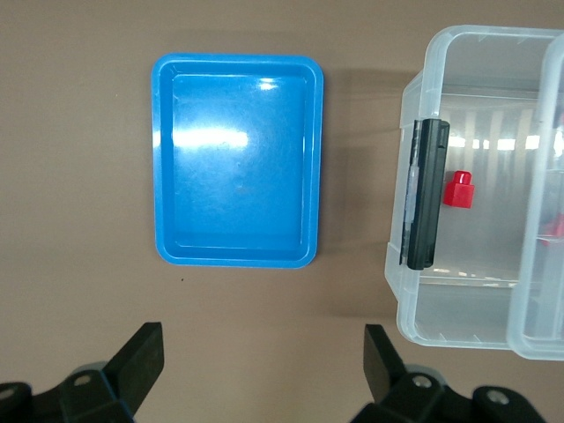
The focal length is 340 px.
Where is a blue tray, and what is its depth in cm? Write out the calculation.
Pixel: (238, 118)
Edge pixels: (233, 265), (238, 55)
Span in the image = √((238 − 233)² + (265 − 55)²) = 210 px
True span ≈ 32.8 cm
Depth = focal length × true span / span in the image = 340 × 32.8 / 210 = 53.1 cm
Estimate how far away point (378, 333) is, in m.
0.136
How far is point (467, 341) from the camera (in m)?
0.425
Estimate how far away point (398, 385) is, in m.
0.105
